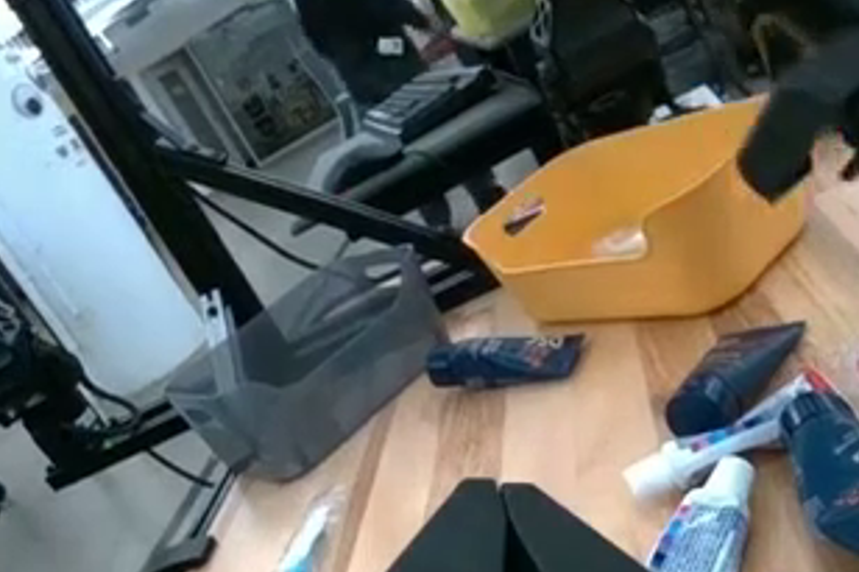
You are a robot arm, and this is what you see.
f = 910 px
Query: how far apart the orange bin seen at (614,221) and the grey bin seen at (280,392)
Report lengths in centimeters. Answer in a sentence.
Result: A string stretched from the orange bin seen at (614,221) to the grey bin seen at (280,392) would measure 28.8 cm.
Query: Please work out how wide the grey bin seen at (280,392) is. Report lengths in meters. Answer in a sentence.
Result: The real width of the grey bin seen at (280,392) is roughly 0.200 m.
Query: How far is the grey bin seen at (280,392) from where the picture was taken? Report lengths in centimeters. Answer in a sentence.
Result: The grey bin seen at (280,392) lies at roughly 63.0 cm from the camera.
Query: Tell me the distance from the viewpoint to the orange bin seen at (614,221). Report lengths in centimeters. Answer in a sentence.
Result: In this image, the depth of the orange bin seen at (614,221) is roughly 69.9 cm.
